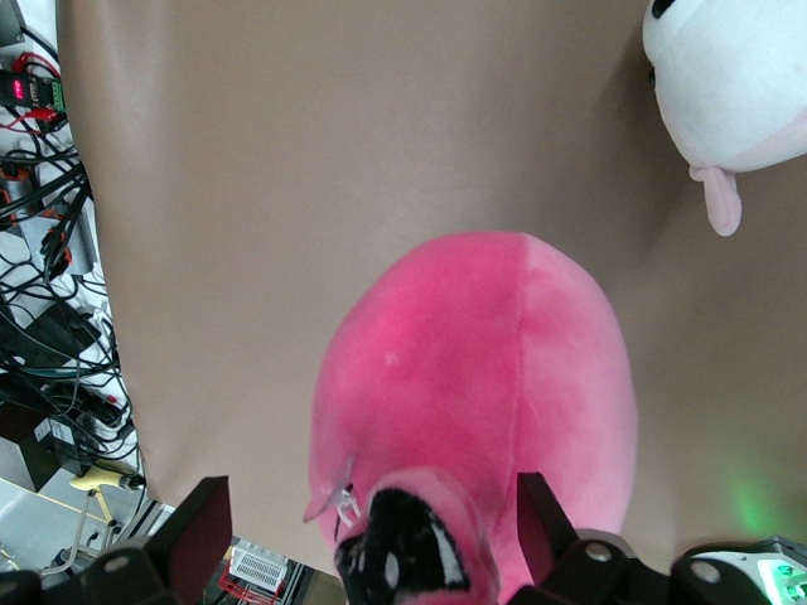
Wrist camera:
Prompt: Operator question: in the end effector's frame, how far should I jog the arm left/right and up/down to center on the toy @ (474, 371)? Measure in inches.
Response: 1.4 right; 1.4 up

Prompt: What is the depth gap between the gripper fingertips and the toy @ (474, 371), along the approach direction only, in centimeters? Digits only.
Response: 0.9

